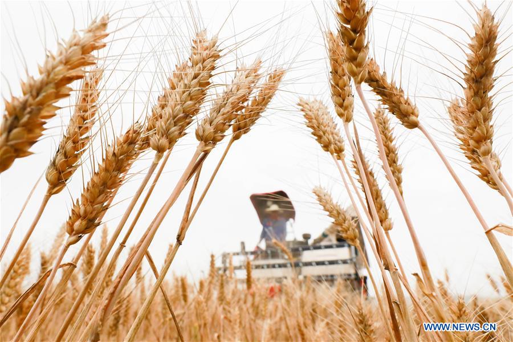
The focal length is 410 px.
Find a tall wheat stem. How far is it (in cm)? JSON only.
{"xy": [406, 214], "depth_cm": 54.7}
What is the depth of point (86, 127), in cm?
50.9
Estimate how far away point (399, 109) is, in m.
0.62
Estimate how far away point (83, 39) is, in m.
0.39
